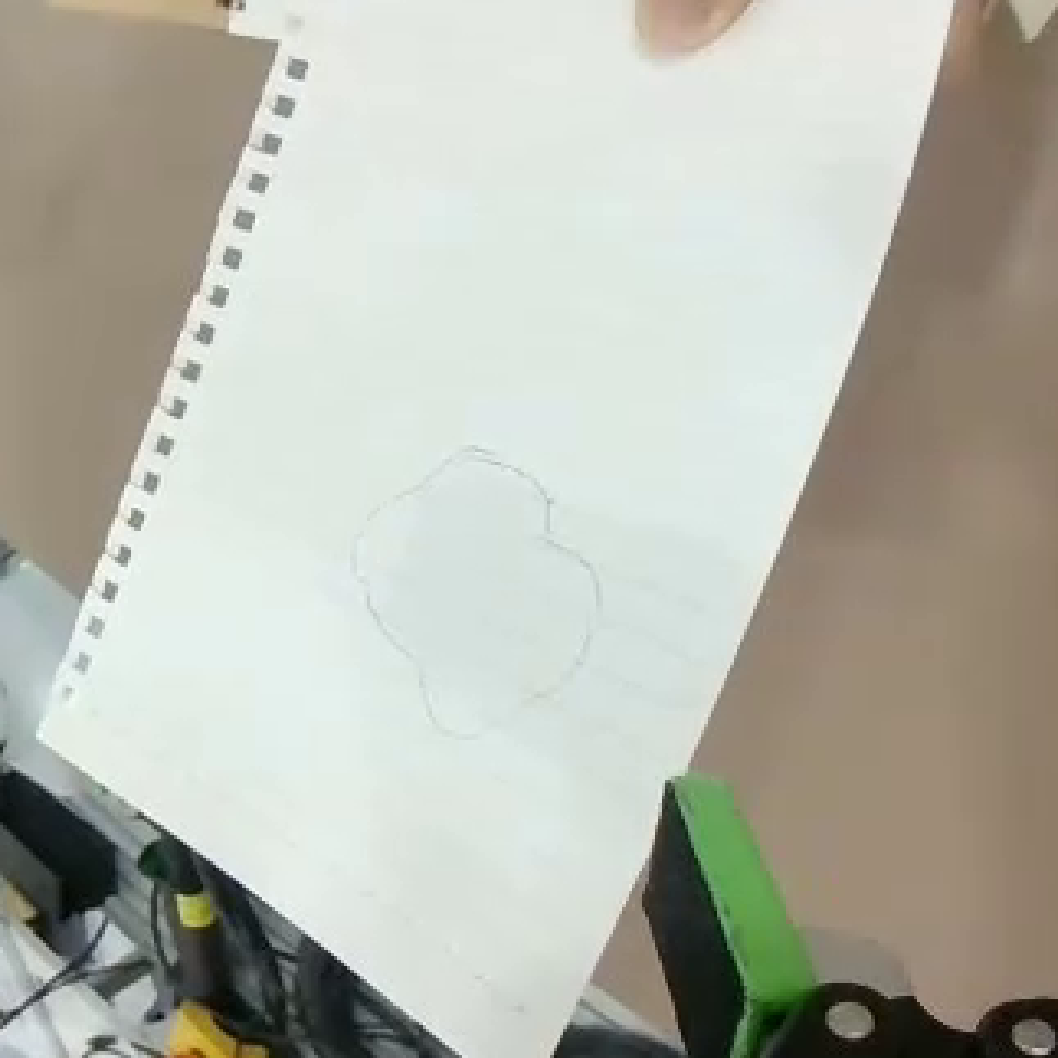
the scribble near <466, 578> aperture needed	3.5 centimeters
the scribble near <466, 578> z distance from camera	21.2 centimeters
the spiral notebook near <519, 342> depth value	21.4 centimeters
